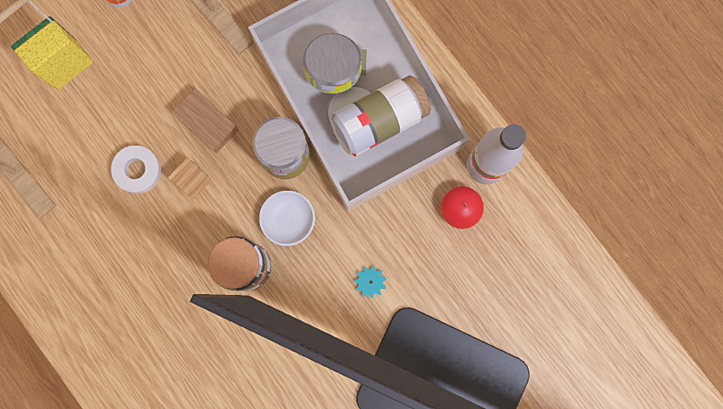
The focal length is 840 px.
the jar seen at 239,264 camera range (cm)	112
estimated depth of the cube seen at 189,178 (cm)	123
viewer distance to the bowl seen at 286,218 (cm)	126
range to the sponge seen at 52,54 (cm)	99
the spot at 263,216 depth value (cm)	125
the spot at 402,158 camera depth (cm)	128
